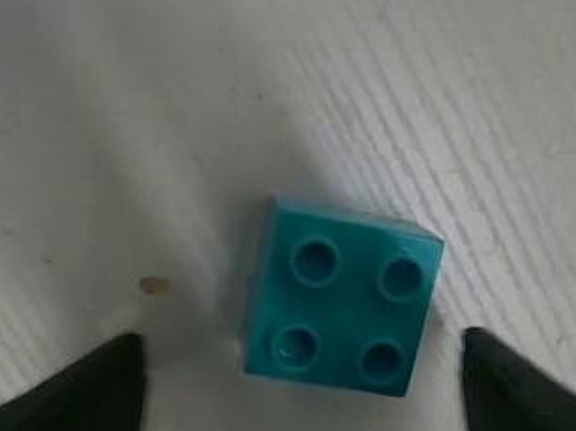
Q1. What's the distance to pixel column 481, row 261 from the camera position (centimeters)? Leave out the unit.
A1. 15.7

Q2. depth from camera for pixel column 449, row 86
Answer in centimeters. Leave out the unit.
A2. 15.0

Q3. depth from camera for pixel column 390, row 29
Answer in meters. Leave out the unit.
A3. 0.147

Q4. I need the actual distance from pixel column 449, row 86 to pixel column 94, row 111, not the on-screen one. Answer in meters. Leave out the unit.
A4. 0.069

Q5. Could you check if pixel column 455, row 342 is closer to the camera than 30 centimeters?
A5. yes

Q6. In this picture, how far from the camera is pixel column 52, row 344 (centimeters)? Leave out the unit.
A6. 15.1

